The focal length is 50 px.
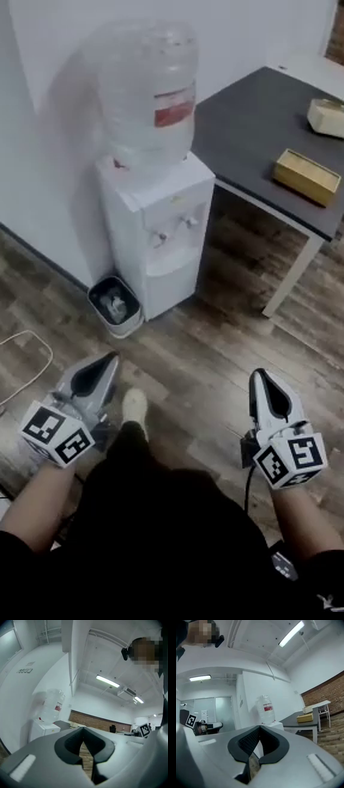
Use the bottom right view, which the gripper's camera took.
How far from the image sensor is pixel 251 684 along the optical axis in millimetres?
1025

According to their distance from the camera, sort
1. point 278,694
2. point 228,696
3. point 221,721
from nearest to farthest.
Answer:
point 278,694
point 221,721
point 228,696

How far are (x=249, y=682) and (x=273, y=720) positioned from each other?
0.873m

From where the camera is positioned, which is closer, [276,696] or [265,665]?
[276,696]

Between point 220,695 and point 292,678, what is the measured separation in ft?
12.482

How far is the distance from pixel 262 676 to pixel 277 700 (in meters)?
0.783

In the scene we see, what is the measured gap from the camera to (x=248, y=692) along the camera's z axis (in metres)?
0.940

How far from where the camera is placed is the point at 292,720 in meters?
0.827

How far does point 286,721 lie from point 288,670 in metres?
2.627

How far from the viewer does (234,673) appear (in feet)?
3.481

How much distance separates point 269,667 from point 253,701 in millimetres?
1482

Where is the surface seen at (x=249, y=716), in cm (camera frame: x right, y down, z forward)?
(-19.1, 22.0, 85.2)

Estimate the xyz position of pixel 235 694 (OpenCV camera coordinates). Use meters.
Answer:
(-1.413, -0.538, 2.655)

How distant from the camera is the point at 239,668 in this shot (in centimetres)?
97.7

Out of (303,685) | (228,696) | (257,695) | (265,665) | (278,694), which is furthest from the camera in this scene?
(228,696)

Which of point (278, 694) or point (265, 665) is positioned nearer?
point (278, 694)

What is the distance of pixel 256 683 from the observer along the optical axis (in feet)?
3.619

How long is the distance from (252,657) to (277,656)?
112.8 centimetres

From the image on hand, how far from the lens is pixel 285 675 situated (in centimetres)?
202.1

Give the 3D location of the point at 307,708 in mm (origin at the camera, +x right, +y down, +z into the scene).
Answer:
(943, 102, 785)

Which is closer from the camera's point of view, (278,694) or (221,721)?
(278,694)

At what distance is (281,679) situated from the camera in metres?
1.734

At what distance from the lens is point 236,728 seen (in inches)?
85.64
